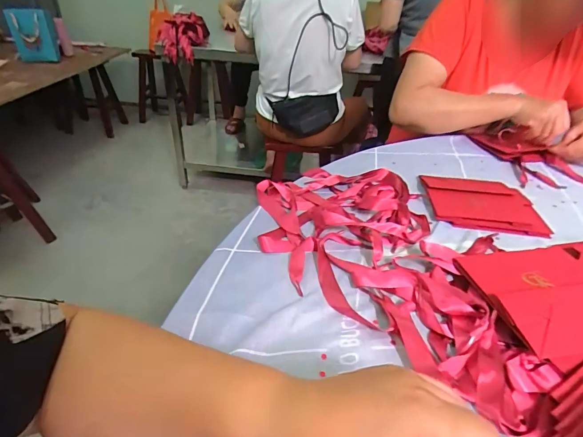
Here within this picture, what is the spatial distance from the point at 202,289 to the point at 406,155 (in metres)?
0.508

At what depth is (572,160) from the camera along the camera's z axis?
0.710m

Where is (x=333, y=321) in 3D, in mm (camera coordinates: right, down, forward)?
(43, 107, 368)

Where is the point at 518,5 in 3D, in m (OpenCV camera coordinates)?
(0.458, -0.430, 0.714)

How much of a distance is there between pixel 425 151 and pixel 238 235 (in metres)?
0.469

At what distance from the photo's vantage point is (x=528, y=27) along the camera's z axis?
28.67 inches

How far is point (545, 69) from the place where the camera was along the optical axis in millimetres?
765

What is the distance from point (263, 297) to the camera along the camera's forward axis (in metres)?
0.386

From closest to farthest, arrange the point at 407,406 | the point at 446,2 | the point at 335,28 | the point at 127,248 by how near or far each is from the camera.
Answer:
the point at 407,406, the point at 446,2, the point at 335,28, the point at 127,248

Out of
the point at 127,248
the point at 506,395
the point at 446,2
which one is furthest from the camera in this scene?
the point at 127,248

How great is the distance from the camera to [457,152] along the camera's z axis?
739 millimetres

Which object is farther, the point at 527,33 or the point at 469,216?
the point at 527,33

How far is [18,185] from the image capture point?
1.673 metres

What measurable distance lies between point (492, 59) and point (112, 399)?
0.885m

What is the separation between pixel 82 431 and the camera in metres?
0.234

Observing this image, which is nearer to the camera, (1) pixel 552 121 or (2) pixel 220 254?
(2) pixel 220 254

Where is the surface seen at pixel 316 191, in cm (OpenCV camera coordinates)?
(4.0, -4.5, 58.0)

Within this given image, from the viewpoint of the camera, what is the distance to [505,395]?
1.003 feet

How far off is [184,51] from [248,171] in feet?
2.325

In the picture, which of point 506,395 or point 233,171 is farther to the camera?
point 233,171

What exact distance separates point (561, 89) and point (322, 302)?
0.811m

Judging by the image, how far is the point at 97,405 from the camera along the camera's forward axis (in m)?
0.231

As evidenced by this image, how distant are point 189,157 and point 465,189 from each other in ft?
7.165
